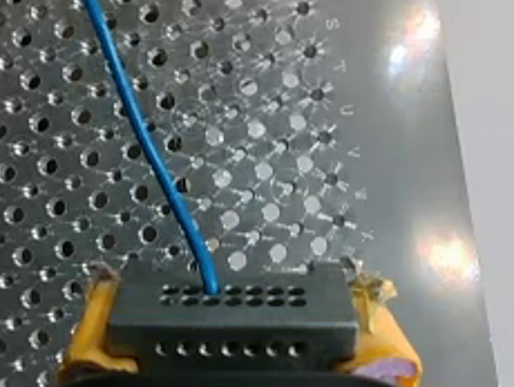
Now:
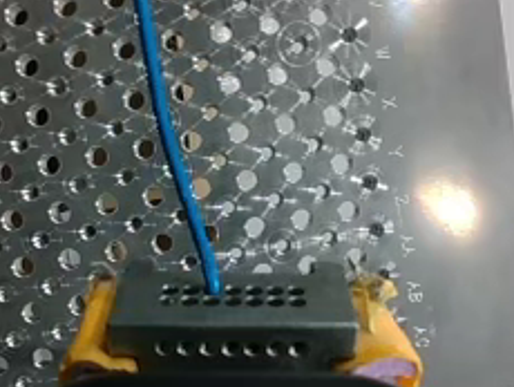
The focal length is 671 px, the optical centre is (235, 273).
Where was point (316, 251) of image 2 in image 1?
hidden
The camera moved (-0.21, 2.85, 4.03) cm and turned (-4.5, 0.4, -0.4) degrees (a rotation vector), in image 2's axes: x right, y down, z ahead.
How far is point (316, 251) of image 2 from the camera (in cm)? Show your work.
In image 1: hidden, so can't triangulate
Depth by eye ≈ 30.0 cm
